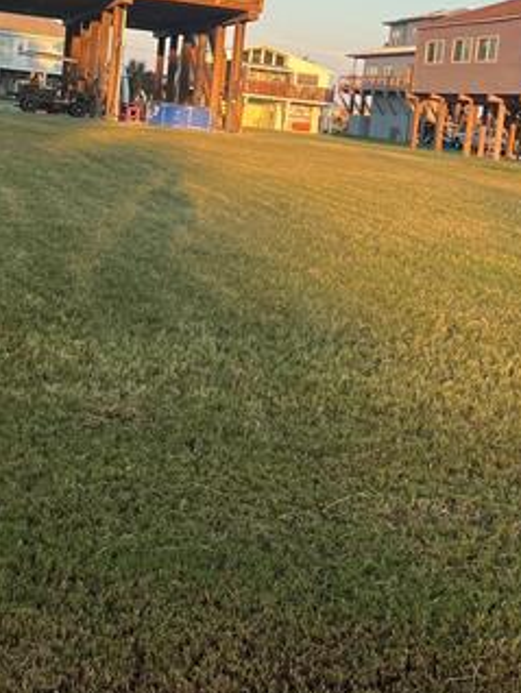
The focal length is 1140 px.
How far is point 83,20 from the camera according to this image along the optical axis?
133 feet

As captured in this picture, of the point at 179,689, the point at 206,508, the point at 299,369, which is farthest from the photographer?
the point at 299,369

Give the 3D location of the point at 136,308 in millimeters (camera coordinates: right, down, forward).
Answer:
(-806, -257, 7509)

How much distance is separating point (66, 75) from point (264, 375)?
35.9 m

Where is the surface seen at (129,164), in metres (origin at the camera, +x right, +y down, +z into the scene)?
(-2.10, -2.94, 18.32)

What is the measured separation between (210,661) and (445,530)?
4.39ft

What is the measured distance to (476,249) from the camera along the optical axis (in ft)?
38.8

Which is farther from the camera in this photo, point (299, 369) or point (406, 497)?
point (299, 369)

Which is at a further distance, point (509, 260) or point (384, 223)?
point (384, 223)

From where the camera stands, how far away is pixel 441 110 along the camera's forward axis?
46.4m

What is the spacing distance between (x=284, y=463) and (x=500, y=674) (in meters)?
1.78

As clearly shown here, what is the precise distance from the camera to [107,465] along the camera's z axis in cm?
468

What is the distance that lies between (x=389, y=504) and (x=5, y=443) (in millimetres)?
1593

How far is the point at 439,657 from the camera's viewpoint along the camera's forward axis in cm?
331

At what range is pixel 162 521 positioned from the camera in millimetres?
4127

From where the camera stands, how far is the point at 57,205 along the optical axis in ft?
39.5

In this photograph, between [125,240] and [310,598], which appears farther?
[125,240]

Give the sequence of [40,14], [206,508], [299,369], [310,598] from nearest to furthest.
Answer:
[310,598]
[206,508]
[299,369]
[40,14]

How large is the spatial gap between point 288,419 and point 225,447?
546 mm

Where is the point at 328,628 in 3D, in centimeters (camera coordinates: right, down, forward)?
(20, 82, 345)

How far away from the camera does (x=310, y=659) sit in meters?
3.27

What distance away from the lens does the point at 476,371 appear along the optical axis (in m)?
6.67

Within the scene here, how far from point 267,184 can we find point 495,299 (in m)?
9.06
